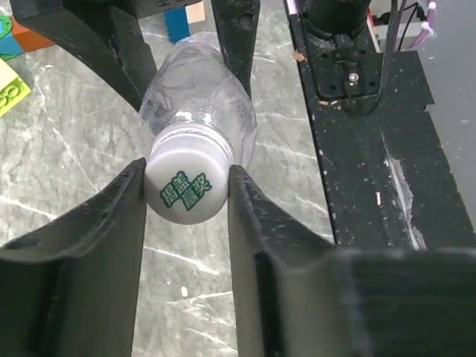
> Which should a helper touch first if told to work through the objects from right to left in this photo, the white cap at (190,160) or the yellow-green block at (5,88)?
the white cap
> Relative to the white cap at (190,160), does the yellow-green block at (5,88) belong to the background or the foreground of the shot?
the background
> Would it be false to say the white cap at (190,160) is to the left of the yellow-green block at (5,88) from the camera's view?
yes
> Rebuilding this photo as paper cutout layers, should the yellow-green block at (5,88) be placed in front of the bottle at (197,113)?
no
